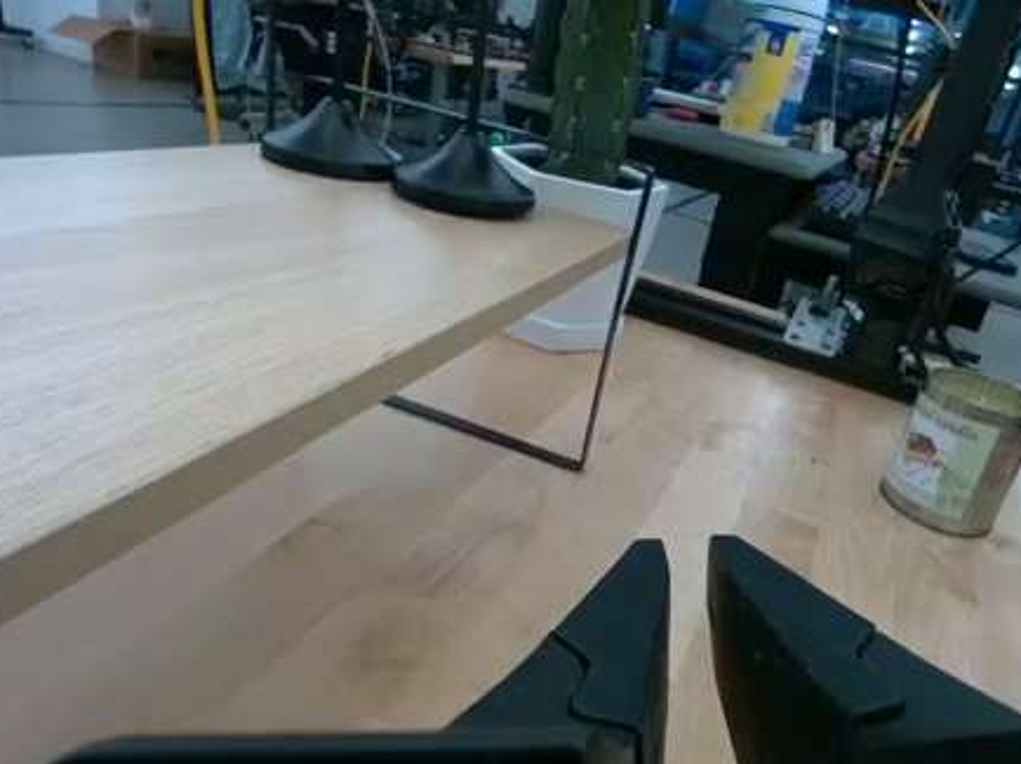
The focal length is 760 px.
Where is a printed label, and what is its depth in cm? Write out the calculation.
Position in the image: (937, 468)
Opposite edges: (921, 503), (958, 417)
Size in the image = √((958 − 921)² + (503 − 417)²) = 94 px
Actual size ≈ 6.1 cm
Depth = focal length × actual size / size in the image = 760 × 6.1 / 94 = 49.3 cm
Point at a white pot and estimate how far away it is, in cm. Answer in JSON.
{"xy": [565, 327], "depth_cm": 61.9}
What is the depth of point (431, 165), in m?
0.353
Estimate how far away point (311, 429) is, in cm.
17.3
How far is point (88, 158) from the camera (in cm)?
30.1
